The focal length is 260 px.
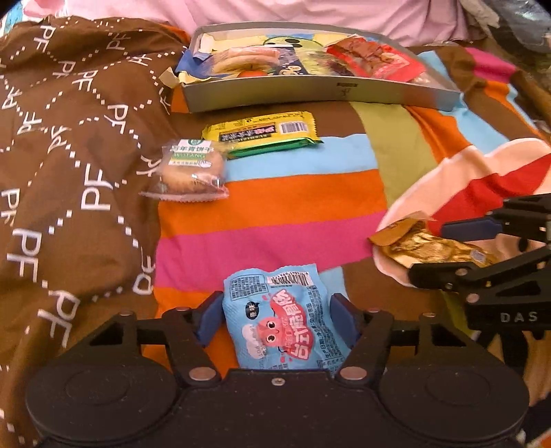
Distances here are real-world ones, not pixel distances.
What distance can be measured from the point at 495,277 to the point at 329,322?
9.8cm

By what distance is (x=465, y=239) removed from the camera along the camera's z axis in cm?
16.8

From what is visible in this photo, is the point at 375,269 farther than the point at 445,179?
No

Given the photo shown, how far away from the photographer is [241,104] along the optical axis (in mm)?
236

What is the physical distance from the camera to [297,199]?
19.6 cm

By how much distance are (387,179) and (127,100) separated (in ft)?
0.86

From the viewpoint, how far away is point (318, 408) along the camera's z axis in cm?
4.8

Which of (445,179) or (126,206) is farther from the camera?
(445,179)

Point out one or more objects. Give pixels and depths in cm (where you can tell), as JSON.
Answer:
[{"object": "clear-wrapped round biscuit", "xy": [191, 171]}, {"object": "light blue snack packet", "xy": [281, 321], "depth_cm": 13.1}, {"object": "yellow-green bar wrapper", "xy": [262, 134], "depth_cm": 21.4}]

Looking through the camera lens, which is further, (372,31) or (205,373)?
(372,31)

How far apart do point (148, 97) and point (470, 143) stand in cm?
35.6

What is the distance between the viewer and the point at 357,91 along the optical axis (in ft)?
0.78

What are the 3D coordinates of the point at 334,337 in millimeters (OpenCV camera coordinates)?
(31, 55, 132)

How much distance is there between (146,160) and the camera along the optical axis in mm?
201

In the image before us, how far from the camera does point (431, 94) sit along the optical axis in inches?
9.53

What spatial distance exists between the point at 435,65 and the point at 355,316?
1.404 feet

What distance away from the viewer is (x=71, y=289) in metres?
0.12

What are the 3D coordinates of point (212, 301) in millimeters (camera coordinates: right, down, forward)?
(-34, 33, 129)
